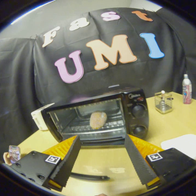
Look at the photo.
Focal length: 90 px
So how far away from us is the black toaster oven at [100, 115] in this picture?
11.7 inches.
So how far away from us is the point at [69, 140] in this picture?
4.6 inches.
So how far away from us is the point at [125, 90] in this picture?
8.8 inches.
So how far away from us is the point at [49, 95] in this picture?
33.4 inches.
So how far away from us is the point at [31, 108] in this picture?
29.2 inches.
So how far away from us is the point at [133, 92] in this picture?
7.9 inches.
